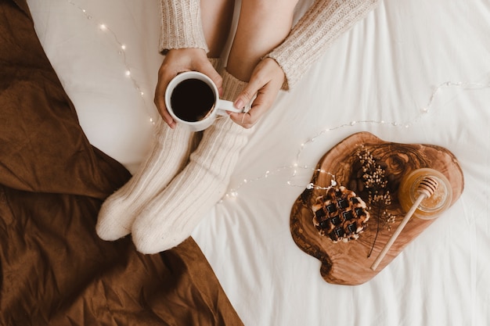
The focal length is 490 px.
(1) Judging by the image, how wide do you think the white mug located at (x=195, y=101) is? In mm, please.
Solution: around 72 millimetres
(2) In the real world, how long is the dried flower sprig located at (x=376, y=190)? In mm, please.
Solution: around 185 millimetres
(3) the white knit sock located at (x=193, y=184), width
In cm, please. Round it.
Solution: around 8 centimetres
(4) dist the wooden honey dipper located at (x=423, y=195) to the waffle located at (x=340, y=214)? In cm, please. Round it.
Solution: around 13 centimetres
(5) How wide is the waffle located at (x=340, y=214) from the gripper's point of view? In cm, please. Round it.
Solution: around 9 centimetres
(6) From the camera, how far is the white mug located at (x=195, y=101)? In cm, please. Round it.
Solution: around 68 centimetres
